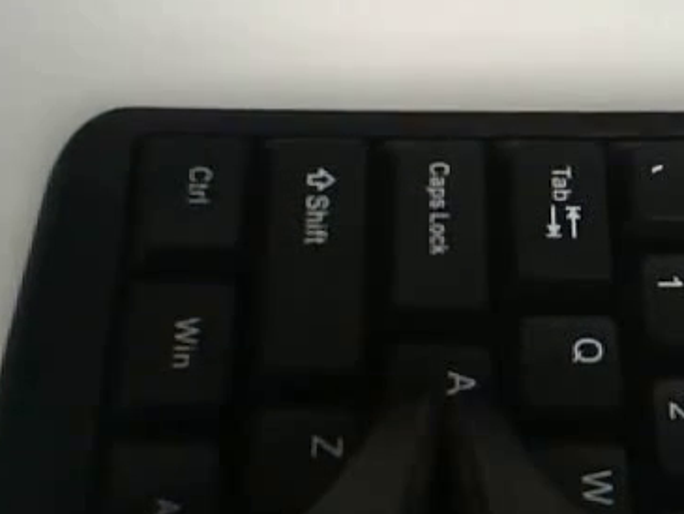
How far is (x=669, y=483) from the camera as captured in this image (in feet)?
0.407

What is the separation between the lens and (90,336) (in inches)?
5.51

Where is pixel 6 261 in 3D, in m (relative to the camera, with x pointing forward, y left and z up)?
(0.159, 0.055, -0.001)

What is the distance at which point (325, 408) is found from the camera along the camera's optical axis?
0.428 feet

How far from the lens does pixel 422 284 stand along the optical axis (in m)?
0.135

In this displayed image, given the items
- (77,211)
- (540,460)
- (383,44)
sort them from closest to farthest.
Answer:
(540,460) → (77,211) → (383,44)

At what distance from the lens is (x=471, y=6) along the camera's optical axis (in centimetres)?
17.3

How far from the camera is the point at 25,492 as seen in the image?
0.134 metres

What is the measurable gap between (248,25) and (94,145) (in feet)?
0.129

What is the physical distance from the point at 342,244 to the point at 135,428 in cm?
3.9

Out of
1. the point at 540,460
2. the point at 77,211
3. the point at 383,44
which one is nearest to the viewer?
the point at 540,460

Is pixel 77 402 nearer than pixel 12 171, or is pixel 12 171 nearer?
pixel 77 402

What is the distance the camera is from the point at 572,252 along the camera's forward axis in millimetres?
135

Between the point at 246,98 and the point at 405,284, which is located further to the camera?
the point at 246,98

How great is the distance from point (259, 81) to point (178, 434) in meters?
0.068

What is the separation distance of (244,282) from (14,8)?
0.076 metres

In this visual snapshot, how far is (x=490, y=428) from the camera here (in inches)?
4.03

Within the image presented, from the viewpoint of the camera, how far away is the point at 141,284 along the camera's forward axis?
0.458 ft

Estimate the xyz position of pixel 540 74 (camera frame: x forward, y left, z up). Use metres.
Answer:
(0.168, -0.037, 0.034)

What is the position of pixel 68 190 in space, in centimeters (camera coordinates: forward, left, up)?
(15.0, 4.3, 1.0)

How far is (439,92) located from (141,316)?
2.65 inches

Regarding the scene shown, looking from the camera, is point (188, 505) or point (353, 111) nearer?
point (188, 505)
